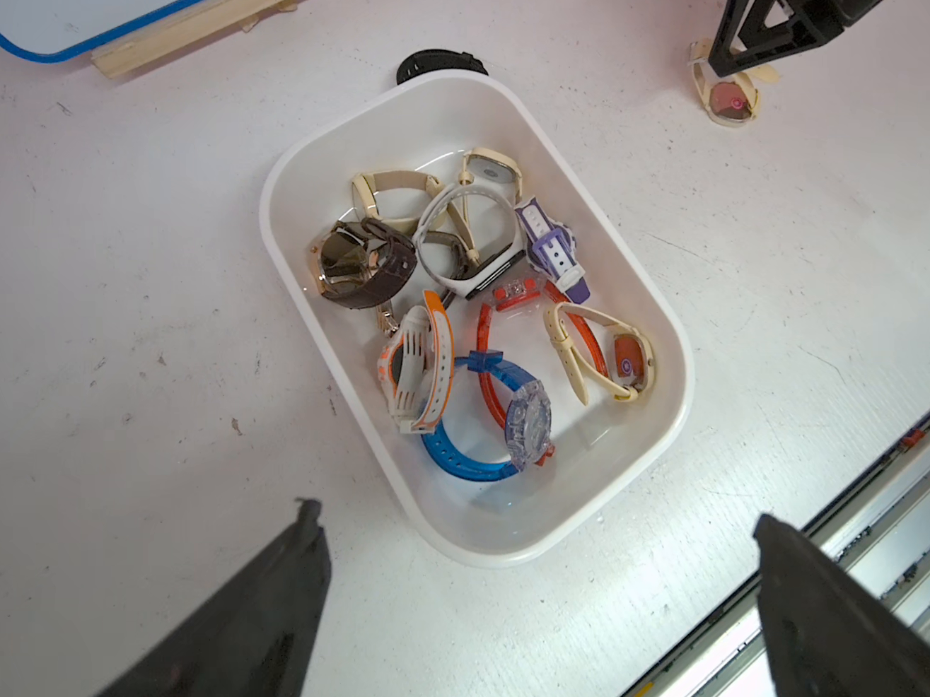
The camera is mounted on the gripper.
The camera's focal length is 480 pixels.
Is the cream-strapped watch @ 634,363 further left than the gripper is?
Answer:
no
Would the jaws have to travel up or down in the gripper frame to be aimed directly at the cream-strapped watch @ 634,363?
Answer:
down
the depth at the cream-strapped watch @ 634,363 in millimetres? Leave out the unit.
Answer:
288
